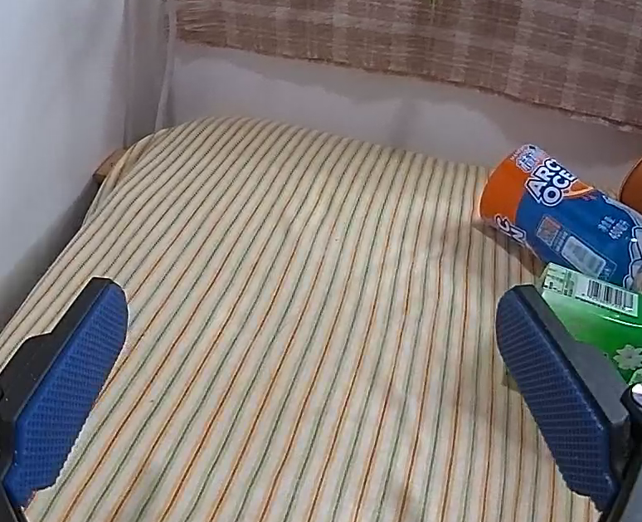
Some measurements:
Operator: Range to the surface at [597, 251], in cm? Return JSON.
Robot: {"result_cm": 26.4}
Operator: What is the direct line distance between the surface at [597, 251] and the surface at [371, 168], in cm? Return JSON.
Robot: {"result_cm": 18.9}
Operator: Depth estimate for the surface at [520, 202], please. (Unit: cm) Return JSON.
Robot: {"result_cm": 30.4}
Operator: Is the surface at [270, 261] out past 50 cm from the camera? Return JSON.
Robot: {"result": false}
